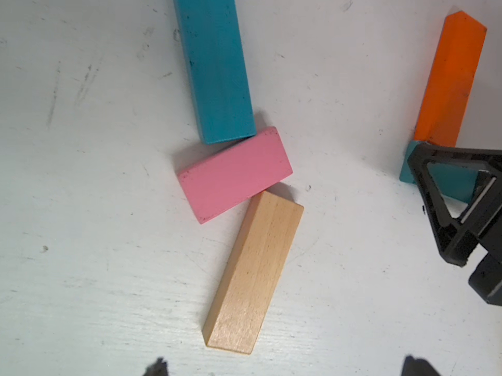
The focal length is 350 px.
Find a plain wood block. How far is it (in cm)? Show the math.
Pixel: (252, 272)
Endpoints: (223, 350), (280, 196)
Apparent size = sqrt((280 - 223)^2 + (350 - 196)^2) = 164 px
Real size: about 8.9 cm
Distance = focal length * real size / apparent size = 350 * 8.9 / 164 = 19.0 cm
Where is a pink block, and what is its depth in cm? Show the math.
Pixel: (233, 175)
Endpoints: (187, 199), (284, 150)
Apparent size = sqrt((284 - 187)^2 + (199 - 150)^2) = 109 px
Real size: about 5.8 cm
Distance = focal length * real size / apparent size = 350 * 5.8 / 109 = 18.6 cm
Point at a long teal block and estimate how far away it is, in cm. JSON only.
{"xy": [209, 45], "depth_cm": 17.7}
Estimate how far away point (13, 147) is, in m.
0.161
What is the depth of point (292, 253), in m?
0.225
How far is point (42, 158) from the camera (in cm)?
16.6
